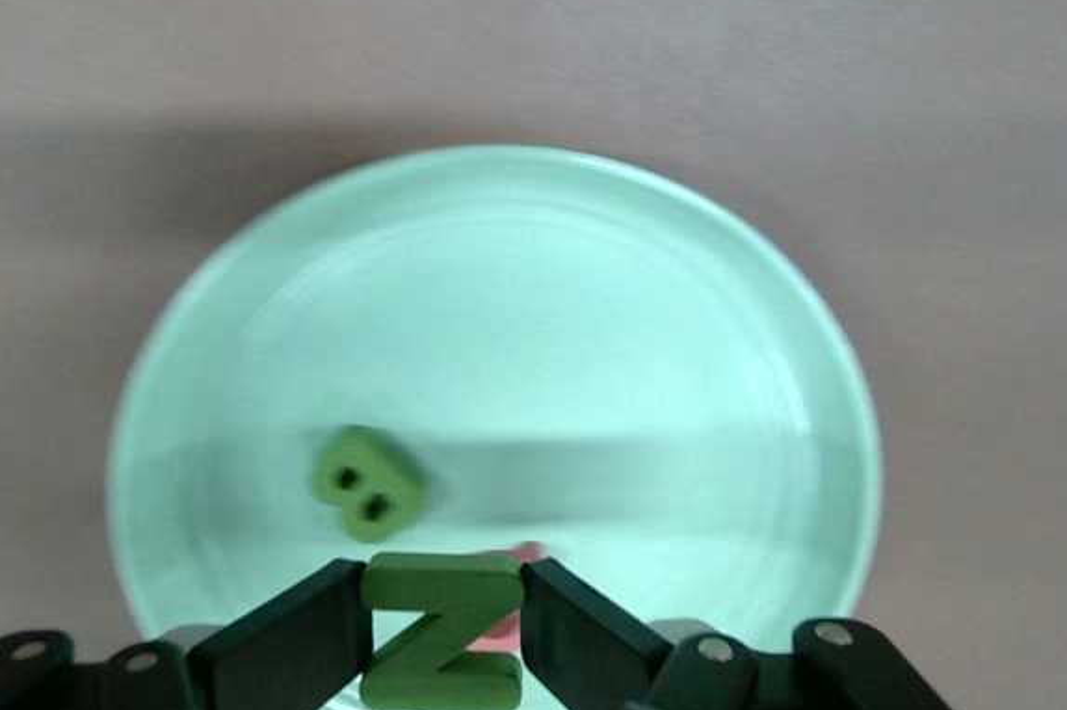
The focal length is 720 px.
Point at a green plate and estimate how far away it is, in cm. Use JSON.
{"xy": [616, 385], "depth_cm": 19.6}
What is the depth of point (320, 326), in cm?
18.9
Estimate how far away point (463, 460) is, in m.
0.201
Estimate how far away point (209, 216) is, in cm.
18.8
